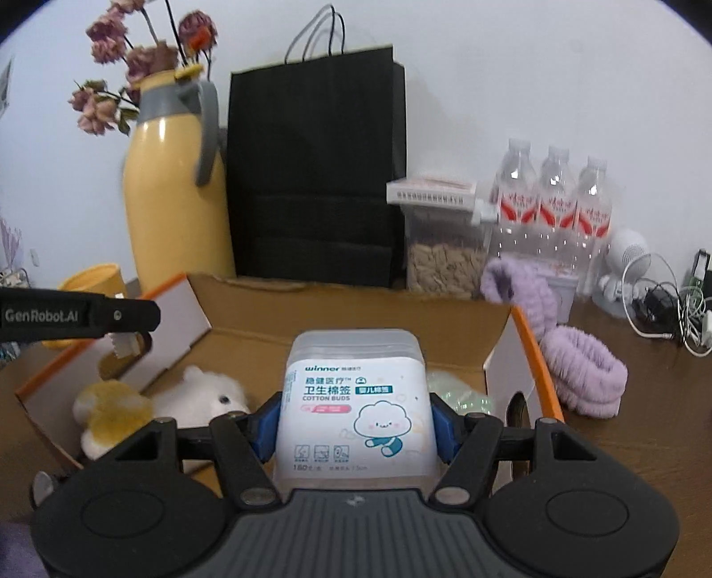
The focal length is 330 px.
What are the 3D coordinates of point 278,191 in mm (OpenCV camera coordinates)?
(-111, -184, 436)

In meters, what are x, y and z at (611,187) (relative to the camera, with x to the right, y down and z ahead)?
(0.403, -0.211, 0.375)

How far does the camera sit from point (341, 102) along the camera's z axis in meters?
0.350

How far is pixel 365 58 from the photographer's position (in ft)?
1.013

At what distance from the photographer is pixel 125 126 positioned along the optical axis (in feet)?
1.225

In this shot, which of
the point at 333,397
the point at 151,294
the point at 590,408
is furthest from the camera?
the point at 151,294

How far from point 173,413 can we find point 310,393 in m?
0.113

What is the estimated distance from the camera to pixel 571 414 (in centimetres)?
23.4

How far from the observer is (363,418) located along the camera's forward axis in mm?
112

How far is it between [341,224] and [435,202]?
139 millimetres

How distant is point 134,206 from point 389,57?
35.3 cm

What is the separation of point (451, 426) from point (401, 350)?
0.129 ft

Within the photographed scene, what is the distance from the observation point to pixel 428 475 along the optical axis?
10.2cm

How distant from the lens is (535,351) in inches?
7.51

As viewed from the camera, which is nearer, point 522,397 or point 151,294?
point 522,397

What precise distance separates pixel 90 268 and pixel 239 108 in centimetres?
31.8

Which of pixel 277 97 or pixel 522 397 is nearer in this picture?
pixel 522 397

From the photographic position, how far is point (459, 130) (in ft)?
1.380

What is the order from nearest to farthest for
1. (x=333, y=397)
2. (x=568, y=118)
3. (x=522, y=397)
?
(x=333, y=397) < (x=522, y=397) < (x=568, y=118)

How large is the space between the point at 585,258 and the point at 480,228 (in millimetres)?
206

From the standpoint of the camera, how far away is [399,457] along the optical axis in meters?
0.103

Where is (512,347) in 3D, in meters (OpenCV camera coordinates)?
(0.119, 0.021, 0.234)

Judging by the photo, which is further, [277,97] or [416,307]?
[277,97]
